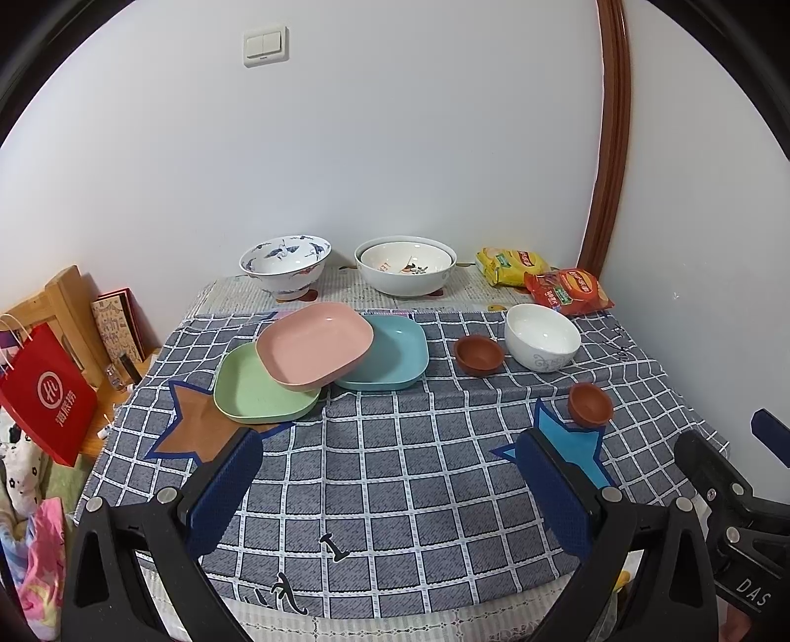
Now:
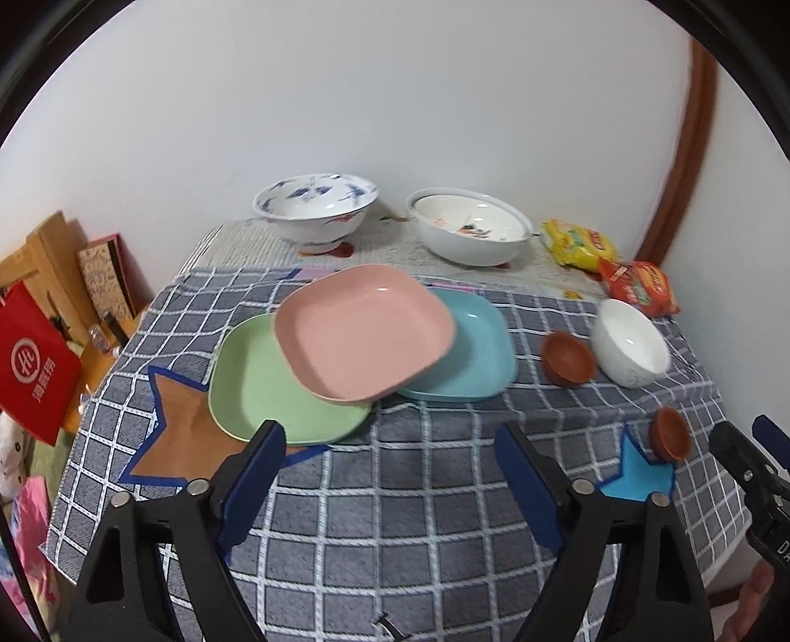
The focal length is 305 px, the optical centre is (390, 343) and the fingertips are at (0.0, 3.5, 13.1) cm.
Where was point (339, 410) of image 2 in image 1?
[301, 398]
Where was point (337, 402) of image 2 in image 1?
[295, 388]
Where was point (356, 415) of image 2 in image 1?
[312, 400]
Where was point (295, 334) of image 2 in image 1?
[271, 352]
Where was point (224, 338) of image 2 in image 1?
[223, 360]
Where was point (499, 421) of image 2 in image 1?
[413, 400]
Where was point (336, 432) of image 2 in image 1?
[297, 410]
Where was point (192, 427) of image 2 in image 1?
[201, 417]
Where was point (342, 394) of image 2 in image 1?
[296, 382]
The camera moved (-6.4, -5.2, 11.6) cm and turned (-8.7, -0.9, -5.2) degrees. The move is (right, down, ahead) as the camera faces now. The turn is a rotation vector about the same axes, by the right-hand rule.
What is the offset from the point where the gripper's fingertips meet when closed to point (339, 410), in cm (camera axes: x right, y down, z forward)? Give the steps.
Same point in image 1: (301, 398)
Lens distortion: small
Without the rotation = (301, 398) rotated by (8.7, 0.9, 5.2) degrees = (305, 343)
Disparity in y = 343 - 410 = -67 px
Pixels from centre = 343 - 343 = 0 px
Depth = (focal length × move down - pixels from centre × move ahead) / disparity = (305 × (-5.2) - 0 × 11.6) / (-67) = (-1586 - 0) / (-67) = -1586 / (-67) = 23.7 cm
Right of the camera = (x - centre x) × depth / focal length = (339 - 390) × 23.7 / 305 = -4.0 cm
Down from the camera = (y - centre y) × depth / focal length = (410 - 343) × 23.7 / 305 = 5.2 cm
Offset = (right, down, depth) - fingertips = (-4.0, 5.2, 23.7) - (0.0, 3.5, 13.1) = (-4.0, 1.7, 10.6) cm
Would the fingertips close on that exact spot? no
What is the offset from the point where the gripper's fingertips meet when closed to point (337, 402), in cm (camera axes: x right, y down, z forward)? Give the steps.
Same point in image 1: (295, 388)
Lens distortion: small
Without the rotation = (295, 388) rotated by (8.7, 0.9, 5.2) degrees = (299, 333)
Disparity in y = 333 - 402 = -69 px
Pixels from centre = 333 - 343 = -10 px
Depth = (focal length × move down - pixels from centre × move ahead) / disparity = (305 × (-5.2) - (-10) × 11.6) / (-69) = (-1586 - (-116)) / (-69) = -1470 / (-69) = 21.3 cm
Right of the camera = (x - centre x) × depth / focal length = (337 - 390) × 21.3 / 305 = -3.7 cm
Down from the camera = (y - centre y) × depth / focal length = (402 - 343) × 21.3 / 305 = 4.1 cm
Offset = (right, down, depth) - fingertips = (-3.7, 4.1, 21.3) - (0.0, 3.5, 13.1) = (-3.7, 0.6, 8.2) cm
Would the fingertips close on that exact spot? no
